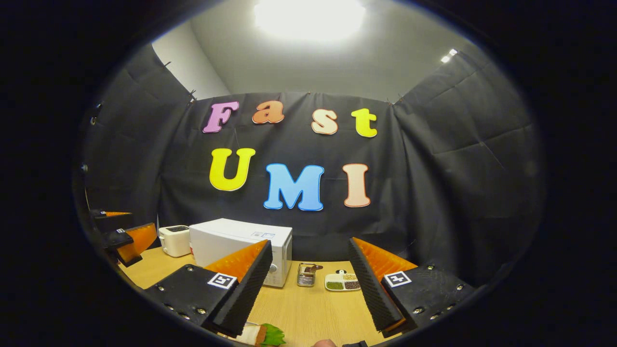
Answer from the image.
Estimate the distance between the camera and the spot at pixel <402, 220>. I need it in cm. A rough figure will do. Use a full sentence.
From the lens, the spot at pixel <402, 220> is about 82cm away.
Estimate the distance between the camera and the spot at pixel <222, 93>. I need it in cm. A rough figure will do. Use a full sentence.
From the lens, the spot at pixel <222, 93> is about 189cm away.
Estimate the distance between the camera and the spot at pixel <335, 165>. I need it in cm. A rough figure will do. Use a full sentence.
From the lens, the spot at pixel <335, 165> is about 93cm away.
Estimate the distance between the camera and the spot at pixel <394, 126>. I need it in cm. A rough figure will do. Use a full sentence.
From the lens, the spot at pixel <394, 126> is about 99cm away.
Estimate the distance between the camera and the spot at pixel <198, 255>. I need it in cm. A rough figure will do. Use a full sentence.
From the lens, the spot at pixel <198, 255> is about 44cm away.
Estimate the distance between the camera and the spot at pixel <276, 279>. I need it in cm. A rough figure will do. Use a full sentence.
From the lens, the spot at pixel <276, 279> is about 45cm away.
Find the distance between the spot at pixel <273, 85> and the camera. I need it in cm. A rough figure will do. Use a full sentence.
From the viewpoint of this photo, the spot at pixel <273, 85> is 201cm away.
